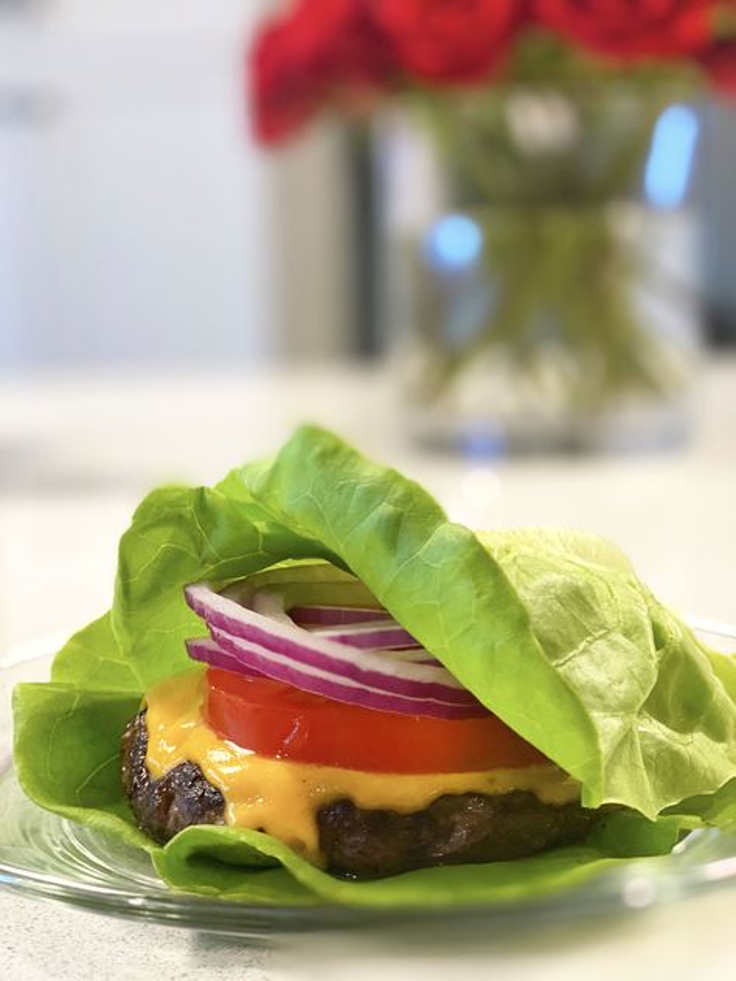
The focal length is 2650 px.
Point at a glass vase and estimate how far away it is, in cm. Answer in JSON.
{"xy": [544, 283], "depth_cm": 132.0}
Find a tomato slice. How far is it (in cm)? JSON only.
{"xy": [354, 730], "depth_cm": 57.8}
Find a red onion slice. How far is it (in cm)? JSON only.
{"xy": [325, 654], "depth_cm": 57.4}
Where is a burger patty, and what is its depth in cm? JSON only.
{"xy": [364, 828], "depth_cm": 56.8}
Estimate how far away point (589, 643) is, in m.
0.572
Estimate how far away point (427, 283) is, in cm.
135.4
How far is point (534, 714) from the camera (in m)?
0.554
